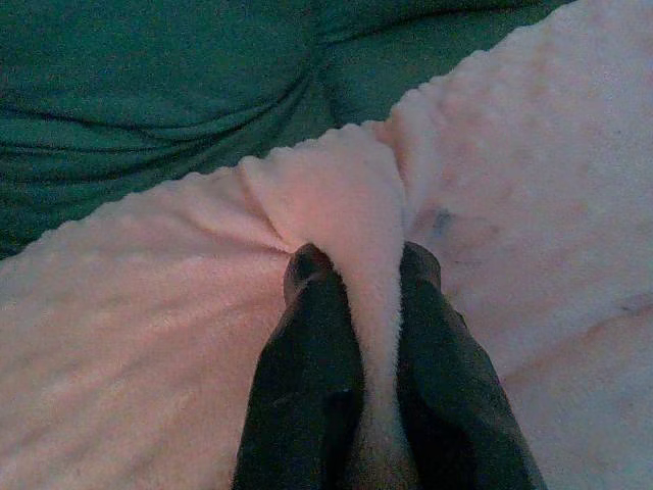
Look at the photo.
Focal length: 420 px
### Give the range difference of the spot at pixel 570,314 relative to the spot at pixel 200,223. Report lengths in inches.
About -1.2 inches.

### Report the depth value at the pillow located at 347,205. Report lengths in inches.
About 3.5 inches.

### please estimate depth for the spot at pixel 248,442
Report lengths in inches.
About 2.2 inches.

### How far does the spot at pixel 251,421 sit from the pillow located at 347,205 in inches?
About 1.9 inches.

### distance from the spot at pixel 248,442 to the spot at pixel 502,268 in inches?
About 3.0 inches.

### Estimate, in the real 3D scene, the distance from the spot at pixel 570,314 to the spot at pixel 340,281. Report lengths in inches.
About 2.2 inches.

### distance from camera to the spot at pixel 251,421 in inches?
About 2.2 inches.

